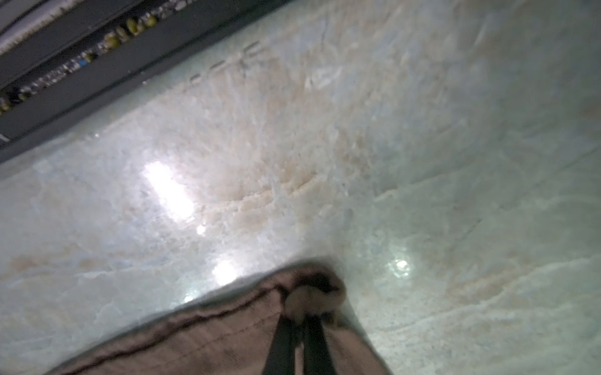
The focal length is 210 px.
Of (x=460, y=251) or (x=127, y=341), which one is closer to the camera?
(x=460, y=251)

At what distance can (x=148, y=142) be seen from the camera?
2.72 inches

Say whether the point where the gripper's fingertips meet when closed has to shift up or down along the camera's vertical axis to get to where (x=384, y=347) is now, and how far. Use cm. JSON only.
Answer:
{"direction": "down", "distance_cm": 2.4}

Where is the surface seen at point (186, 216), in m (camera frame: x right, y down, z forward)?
(-0.042, 0.008, 0.080)

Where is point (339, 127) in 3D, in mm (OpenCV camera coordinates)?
(14, -19, 66)

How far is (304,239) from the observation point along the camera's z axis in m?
0.083

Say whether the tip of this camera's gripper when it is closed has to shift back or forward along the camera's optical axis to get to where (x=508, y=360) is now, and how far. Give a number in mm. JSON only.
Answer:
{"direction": "forward", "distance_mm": 18}

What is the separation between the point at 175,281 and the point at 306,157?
7.7 cm

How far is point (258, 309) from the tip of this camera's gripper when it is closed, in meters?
0.016

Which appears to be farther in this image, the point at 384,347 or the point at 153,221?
the point at 384,347

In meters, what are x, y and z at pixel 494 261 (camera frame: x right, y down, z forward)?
(0.082, 0.027, 0.086)

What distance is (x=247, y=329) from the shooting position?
0.101 metres

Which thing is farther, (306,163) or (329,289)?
(329,289)

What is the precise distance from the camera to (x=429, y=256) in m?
0.086

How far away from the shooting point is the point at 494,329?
0.103m

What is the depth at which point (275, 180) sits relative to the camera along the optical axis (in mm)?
74

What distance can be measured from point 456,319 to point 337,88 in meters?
0.114

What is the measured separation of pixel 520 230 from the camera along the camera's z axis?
0.080 meters

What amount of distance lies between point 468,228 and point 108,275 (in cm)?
15.0

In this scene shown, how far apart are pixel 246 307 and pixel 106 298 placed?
0.216 ft

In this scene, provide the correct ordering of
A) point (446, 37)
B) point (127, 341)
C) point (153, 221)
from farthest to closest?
point (127, 341) → point (153, 221) → point (446, 37)

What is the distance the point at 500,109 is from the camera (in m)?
0.064

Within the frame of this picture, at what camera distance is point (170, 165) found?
72 mm

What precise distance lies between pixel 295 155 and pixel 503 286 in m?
0.106

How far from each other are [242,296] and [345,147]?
0.076 metres

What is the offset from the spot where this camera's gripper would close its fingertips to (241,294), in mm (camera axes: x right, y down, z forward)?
(-24, -8, 1)

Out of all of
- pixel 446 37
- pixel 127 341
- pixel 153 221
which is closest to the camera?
pixel 446 37
